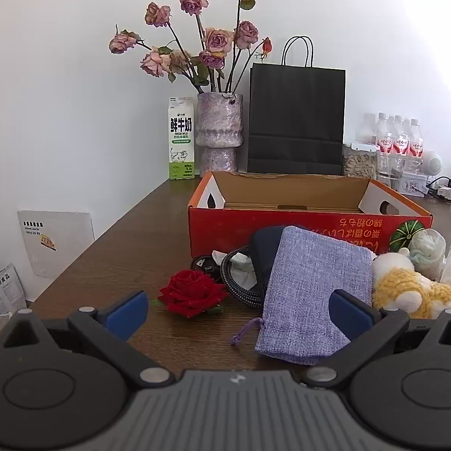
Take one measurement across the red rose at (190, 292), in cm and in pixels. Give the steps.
Actual size ≈ 4.7 cm
Edges: (170, 277), (211, 309)
Size in the image = sqrt((211 - 170)^2 + (309 - 277)^2) = 52 px
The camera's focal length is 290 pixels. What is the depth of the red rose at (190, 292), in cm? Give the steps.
Depth = focal length * actual size / size in the image = 290 * 4.7 / 52 = 26.2 cm
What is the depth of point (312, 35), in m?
0.706
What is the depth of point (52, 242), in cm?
101.8
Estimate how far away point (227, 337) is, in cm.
23.6
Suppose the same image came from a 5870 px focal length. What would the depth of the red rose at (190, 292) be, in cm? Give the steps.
Depth = focal length * actual size / size in the image = 5870 * 4.7 / 52 = 530.6 cm
